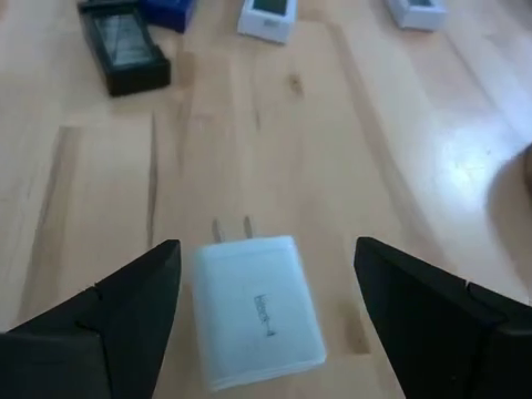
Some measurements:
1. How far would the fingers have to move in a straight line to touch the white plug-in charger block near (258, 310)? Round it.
2 centimeters in a straight line.
